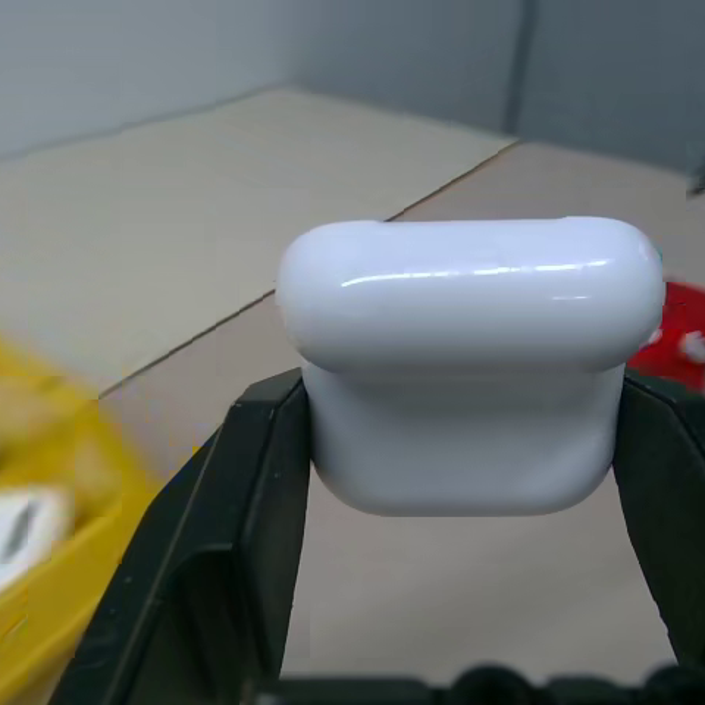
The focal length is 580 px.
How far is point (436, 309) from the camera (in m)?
0.073
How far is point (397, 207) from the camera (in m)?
0.504
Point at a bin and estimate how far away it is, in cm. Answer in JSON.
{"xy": [8, 589], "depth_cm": 16.3}
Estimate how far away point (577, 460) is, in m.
0.089
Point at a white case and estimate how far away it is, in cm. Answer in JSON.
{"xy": [470, 360], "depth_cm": 7.6}
